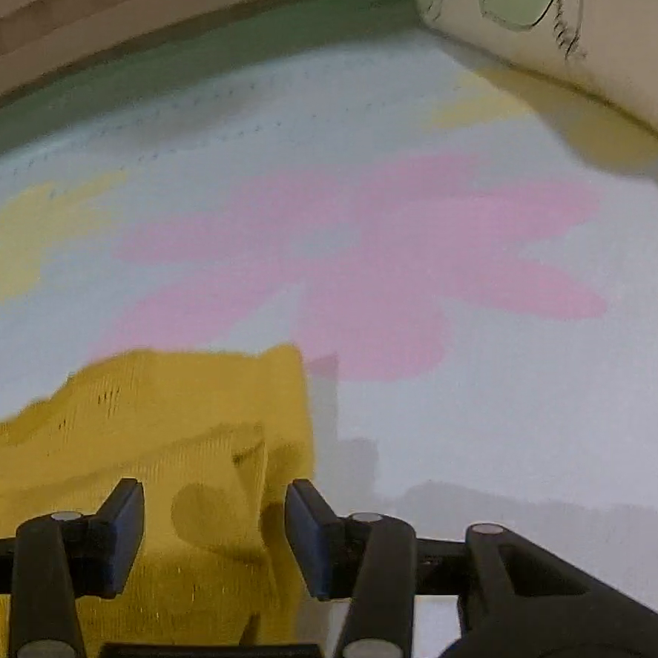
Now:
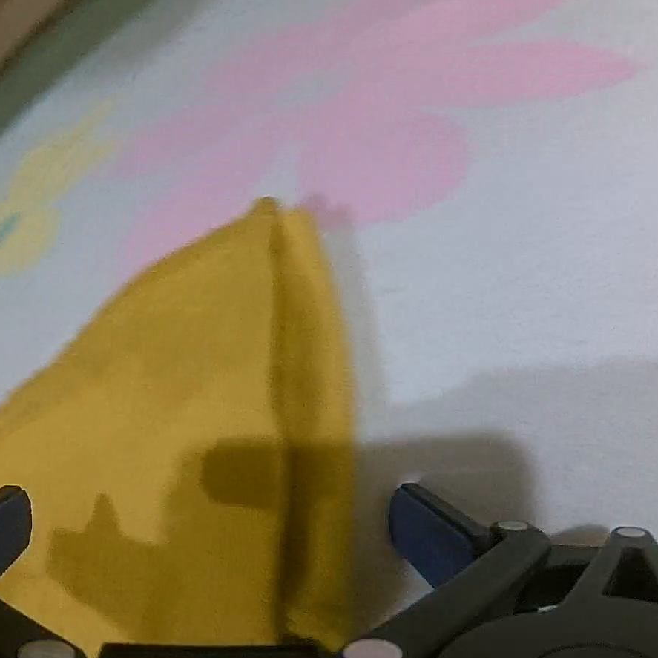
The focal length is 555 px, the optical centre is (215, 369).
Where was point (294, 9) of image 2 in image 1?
[323, 155]
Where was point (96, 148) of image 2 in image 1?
[98, 214]
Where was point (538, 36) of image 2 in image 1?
[532, 257]
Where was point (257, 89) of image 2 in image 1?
[272, 220]
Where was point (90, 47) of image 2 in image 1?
[111, 110]
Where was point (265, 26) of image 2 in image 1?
[291, 161]
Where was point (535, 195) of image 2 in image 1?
[495, 392]
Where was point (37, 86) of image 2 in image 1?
[46, 126]
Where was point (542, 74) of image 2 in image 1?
[527, 292]
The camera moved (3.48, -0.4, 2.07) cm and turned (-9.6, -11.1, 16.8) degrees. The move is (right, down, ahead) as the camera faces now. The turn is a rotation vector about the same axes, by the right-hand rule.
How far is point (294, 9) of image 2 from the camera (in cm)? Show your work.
In image 1: (323, 155)
Lens distortion: too large to triangulate
Depth by eye ≈ 28.7 cm
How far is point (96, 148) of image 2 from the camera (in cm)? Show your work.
In image 1: (98, 214)
Lens distortion: too large to triangulate
Depth by eye ≈ 38.7 cm
